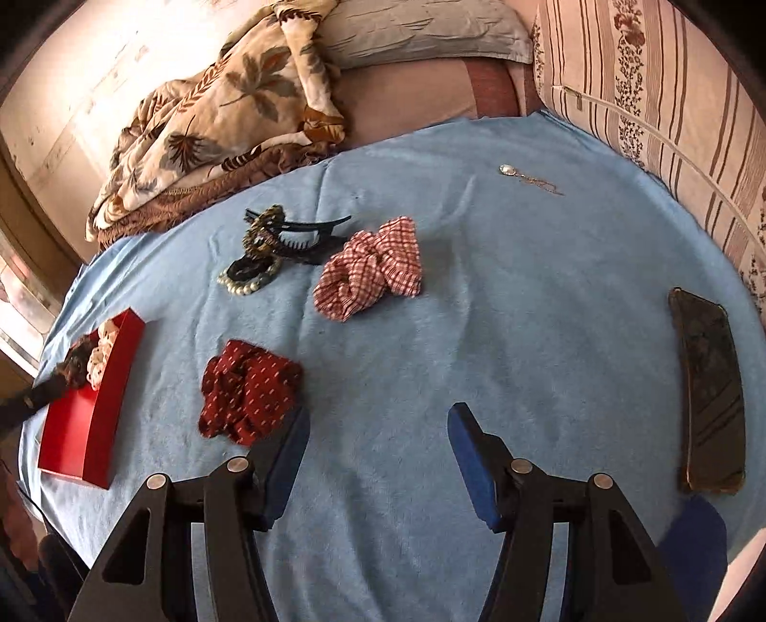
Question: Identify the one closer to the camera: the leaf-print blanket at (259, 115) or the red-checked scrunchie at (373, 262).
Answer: The red-checked scrunchie

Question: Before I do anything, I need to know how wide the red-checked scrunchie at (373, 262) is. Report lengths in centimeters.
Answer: 8.3 centimeters

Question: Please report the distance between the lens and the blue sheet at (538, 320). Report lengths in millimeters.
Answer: 180 millimeters

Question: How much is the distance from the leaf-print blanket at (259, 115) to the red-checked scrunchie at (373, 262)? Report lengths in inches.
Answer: 16.5 inches

